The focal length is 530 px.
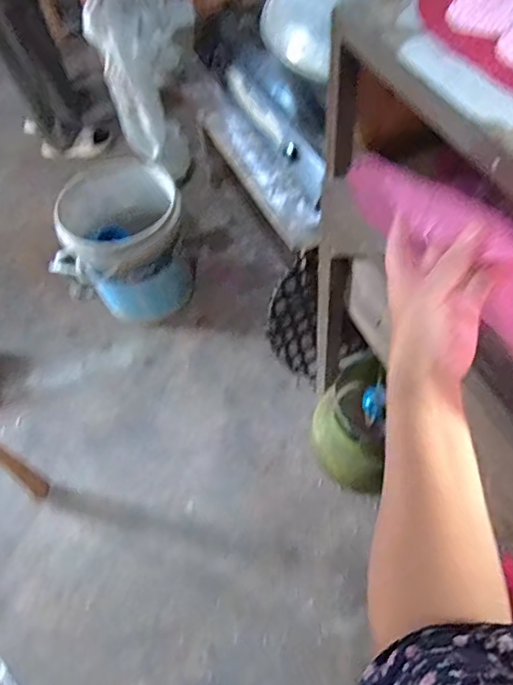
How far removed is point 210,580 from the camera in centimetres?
121.6

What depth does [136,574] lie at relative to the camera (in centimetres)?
125.8

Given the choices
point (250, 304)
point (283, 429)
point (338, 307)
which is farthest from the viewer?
point (250, 304)

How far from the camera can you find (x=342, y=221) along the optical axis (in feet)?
2.636

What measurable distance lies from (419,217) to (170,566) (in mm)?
1092

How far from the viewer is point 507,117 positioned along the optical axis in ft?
1.528

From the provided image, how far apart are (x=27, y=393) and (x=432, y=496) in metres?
1.381

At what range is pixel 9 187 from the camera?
1952 millimetres

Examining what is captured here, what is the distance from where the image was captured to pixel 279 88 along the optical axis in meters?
1.176

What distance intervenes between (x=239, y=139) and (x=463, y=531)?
1.173 metres

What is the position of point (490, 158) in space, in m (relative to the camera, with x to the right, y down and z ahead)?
(0.212, -0.167, 0.473)

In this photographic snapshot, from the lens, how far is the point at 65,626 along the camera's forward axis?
121.5 cm

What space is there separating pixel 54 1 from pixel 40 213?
1.096 metres

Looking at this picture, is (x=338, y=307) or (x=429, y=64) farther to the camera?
(x=338, y=307)

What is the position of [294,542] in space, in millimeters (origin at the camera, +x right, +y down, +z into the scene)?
(90, 463, 1249)

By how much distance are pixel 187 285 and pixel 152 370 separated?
0.899 feet

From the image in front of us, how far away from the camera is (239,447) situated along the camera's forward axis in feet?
4.538

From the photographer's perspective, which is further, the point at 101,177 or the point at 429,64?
the point at 101,177

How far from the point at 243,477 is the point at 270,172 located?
743mm

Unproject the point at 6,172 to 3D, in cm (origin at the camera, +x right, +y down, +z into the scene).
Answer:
(-92.6, -63.3, 199.6)

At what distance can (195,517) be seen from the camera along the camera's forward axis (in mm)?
1293

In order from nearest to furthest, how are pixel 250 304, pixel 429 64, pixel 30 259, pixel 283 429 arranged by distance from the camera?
pixel 429 64 → pixel 283 429 → pixel 250 304 → pixel 30 259
